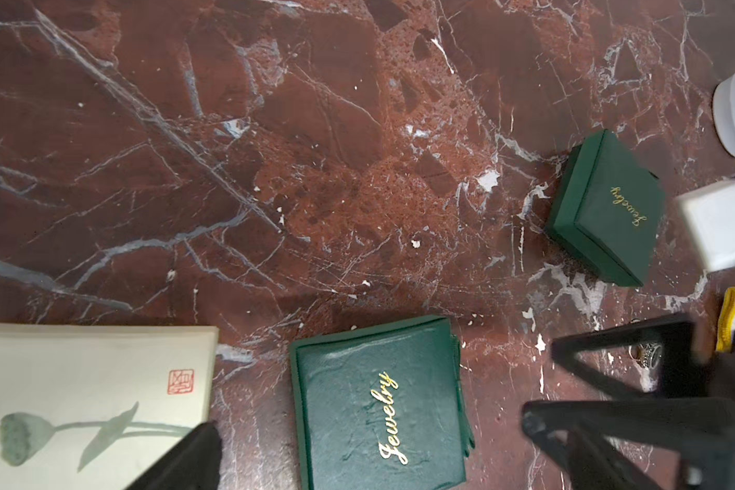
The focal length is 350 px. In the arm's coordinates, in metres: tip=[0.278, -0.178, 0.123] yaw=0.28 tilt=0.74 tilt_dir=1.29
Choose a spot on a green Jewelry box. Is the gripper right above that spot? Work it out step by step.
Green Jewelry box: pixel (608, 197)
Going straight down, the gripper lands at: (323, 382)
Error right in the image ~ 0.210 m
Error up in the image ~ 0.106 m
Image right, in the arm's axes = (cos(yaw), sin(yaw)) = (cos(0.28), sin(0.28)) = (0.961, 0.276)
Image up, in the arm's axes = (-sin(yaw), cos(yaw)) = (-0.276, 0.961)
Move = error right * image right + error up * image up = 0.210 * (0.961, 0.276) + 0.106 * (-0.276, 0.961) = (0.173, 0.160) m
Goal = tip + move = (0.278, -0.178) + (0.173, 0.160) = (0.451, -0.018) m
Length of the move = sqrt(0.173**2 + 0.160**2) = 0.236 m
Lined up (within 0.02 m)? 0.236 >= 0.02, so no
